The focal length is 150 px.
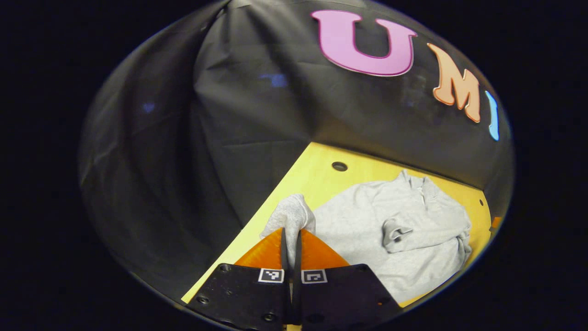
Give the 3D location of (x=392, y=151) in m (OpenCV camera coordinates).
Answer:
(0.368, -0.072, 0.460)

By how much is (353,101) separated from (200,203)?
0.71 meters

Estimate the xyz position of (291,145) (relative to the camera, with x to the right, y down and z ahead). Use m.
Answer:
(-0.009, -0.099, 0.562)

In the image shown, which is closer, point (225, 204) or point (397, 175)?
point (397, 175)

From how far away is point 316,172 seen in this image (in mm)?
418

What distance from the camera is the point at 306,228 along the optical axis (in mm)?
139

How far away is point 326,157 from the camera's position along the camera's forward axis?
487 millimetres

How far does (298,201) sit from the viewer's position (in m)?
0.16

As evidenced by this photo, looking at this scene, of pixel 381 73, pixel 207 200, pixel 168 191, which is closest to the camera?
pixel 381 73

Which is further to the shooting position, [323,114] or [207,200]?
[207,200]

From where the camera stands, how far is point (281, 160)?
596 millimetres

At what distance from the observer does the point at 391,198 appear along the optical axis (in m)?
0.32

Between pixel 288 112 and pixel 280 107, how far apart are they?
0.03m

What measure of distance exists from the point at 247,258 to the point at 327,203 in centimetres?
25.3

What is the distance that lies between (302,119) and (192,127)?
15.82 inches

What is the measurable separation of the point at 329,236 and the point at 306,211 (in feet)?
0.42

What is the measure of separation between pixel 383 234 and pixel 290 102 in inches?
19.76

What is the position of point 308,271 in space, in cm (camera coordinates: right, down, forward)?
(0.8, 6.6, 6.3)

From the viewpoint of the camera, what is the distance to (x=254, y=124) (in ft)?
1.63

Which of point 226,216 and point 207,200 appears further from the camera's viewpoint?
point 226,216

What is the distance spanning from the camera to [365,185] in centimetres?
36.3

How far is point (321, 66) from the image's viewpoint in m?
0.34

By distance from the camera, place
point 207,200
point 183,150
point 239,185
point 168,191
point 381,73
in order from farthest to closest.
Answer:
point 239,185
point 207,200
point 183,150
point 168,191
point 381,73
